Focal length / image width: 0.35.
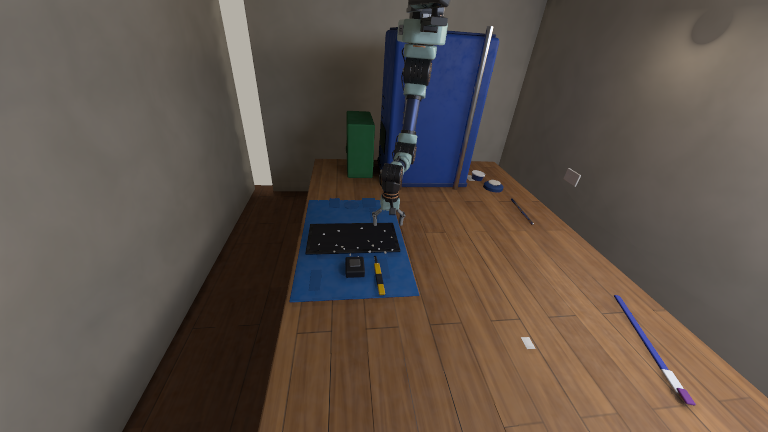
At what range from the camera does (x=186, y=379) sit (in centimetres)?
162.5

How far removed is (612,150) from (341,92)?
244.6 centimetres

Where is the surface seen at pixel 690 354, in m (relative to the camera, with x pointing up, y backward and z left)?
(-0.539, -1.123, -1.193)

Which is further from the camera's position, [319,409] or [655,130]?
[655,130]

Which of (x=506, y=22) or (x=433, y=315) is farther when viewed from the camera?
(x=506, y=22)

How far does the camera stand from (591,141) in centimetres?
231.6

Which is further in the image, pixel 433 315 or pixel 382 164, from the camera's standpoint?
pixel 382 164

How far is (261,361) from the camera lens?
1.740 meters

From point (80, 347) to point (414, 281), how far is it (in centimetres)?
141.6

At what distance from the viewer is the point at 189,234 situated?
2.027 m

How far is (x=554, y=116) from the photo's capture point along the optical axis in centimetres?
271.8

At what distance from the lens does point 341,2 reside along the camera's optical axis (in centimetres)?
261.1

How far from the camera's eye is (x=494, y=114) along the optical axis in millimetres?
3341

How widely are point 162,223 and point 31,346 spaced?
84.1 centimetres

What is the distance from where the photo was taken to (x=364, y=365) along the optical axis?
1.001m

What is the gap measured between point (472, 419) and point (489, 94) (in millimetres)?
3185

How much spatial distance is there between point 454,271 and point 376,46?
2425mm

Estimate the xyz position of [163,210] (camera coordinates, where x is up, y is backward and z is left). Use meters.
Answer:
(0.033, -1.737, 1.328)

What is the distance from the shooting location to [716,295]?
1.548 meters

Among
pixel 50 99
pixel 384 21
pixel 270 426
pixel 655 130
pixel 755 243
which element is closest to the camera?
pixel 270 426

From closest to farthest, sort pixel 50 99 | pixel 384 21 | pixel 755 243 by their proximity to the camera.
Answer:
pixel 50 99, pixel 755 243, pixel 384 21

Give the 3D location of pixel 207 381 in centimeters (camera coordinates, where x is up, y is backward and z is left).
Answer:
(-93.1, -162.4, 99.3)

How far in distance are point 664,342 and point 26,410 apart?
2356mm
